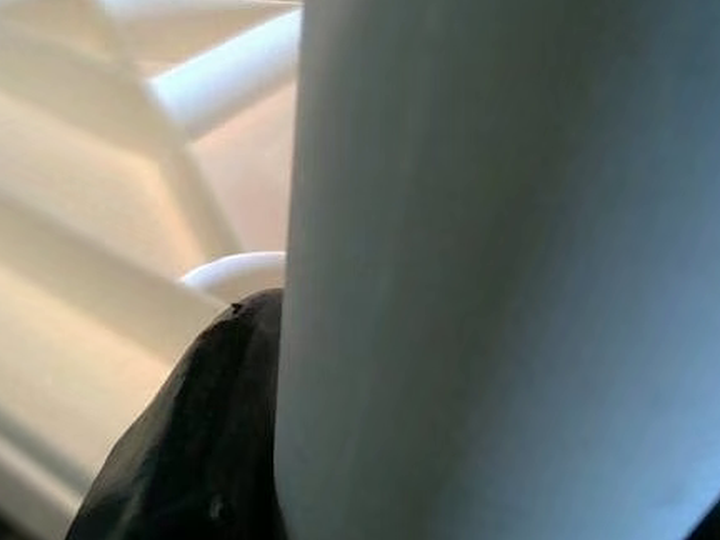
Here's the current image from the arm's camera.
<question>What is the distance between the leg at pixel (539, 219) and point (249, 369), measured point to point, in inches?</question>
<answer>1.3 in</answer>
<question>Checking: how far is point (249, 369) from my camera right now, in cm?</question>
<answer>6.8 cm</answer>
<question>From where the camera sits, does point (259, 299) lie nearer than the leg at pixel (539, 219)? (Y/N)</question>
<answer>N</answer>
